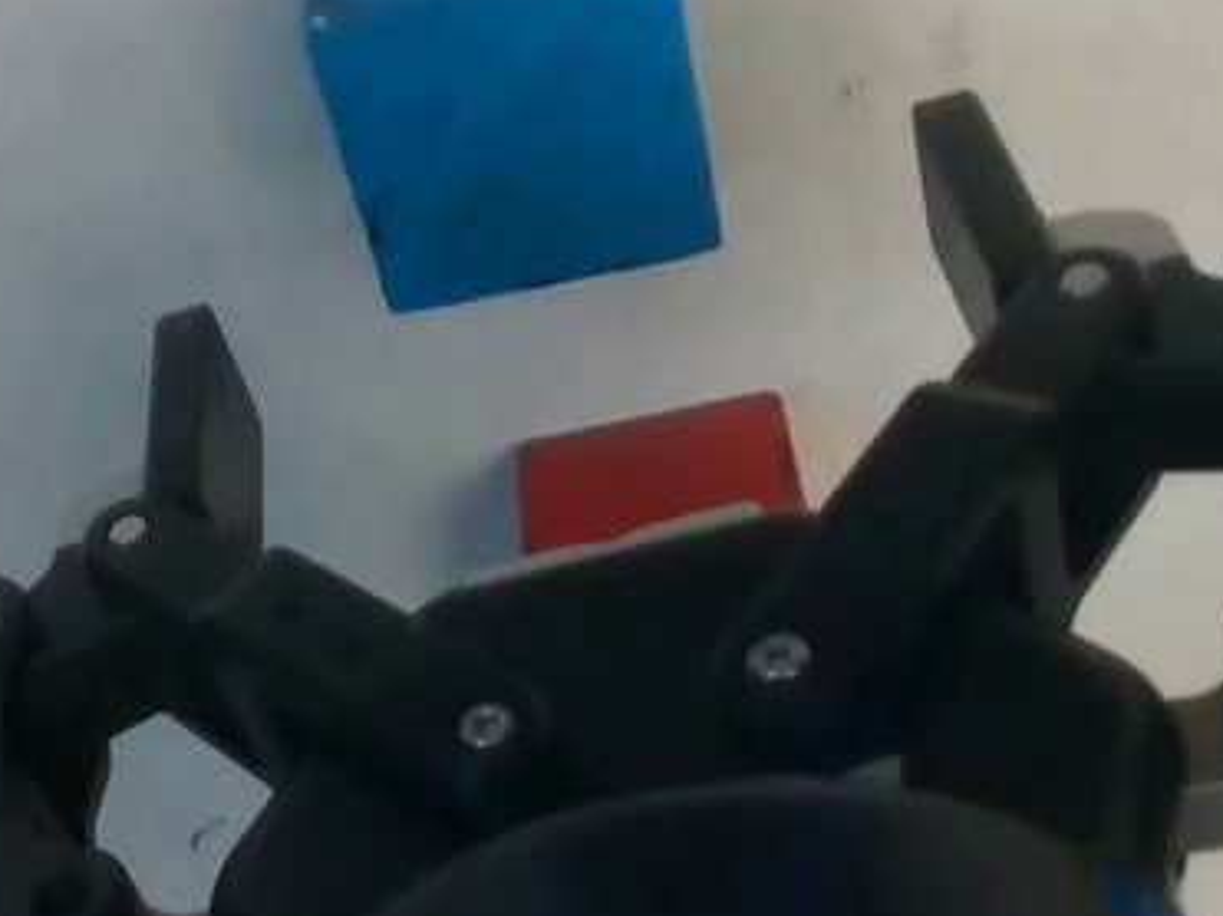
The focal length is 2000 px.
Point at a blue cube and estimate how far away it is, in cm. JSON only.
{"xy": [515, 44], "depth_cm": 26.1}
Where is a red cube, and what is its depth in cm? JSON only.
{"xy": [657, 476], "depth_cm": 35.7}
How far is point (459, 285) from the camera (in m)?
0.287
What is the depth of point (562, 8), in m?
0.258
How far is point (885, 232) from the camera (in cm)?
34.1
